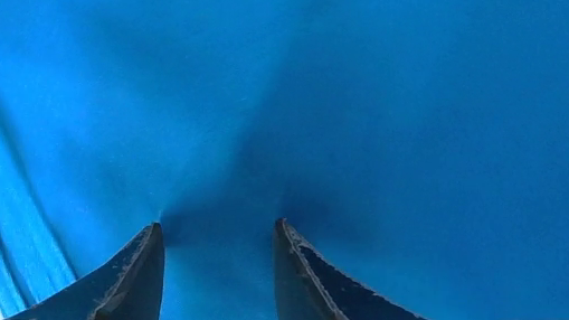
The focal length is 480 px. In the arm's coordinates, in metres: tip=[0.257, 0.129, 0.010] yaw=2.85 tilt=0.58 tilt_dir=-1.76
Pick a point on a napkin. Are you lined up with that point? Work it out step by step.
Napkin: at (423, 78)
Where the gripper would land: (219, 230)
Gap right in the image: about 0.057 m
Gap up in the image: about 0.047 m
Image right, in the arm's axes = (cos(yaw), sin(yaw)) = (cos(2.85), sin(2.85)) = (-0.958, 0.287)
Image up, in the arm's axes = (-sin(yaw), cos(yaw)) = (-0.287, -0.958)
Move = gap right * image right + gap up * image up = 0.057 * (-0.958, 0.287) + 0.047 * (-0.287, -0.958) = (-0.068, -0.029) m
Goal = tip + move = (0.257, 0.129) + (-0.068, -0.029) = (0.189, 0.100) m
Distance to move = sqrt((-0.068)^2 + (-0.029)^2) = 0.074 m
Lined up (within 0.02 m)? 0.074 >= 0.02, so no
